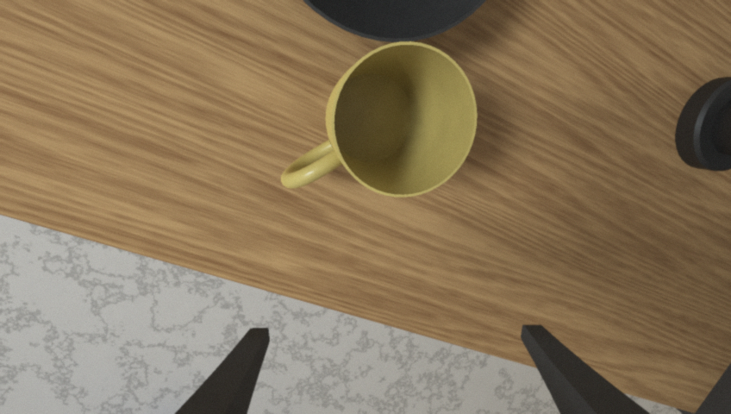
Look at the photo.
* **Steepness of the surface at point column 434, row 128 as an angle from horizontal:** 87°
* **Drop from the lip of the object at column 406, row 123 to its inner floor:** 0.099 m
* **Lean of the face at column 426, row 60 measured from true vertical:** 1°
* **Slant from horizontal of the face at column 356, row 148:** 0°
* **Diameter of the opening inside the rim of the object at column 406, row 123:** 0.079 m
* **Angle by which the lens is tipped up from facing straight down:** 19°
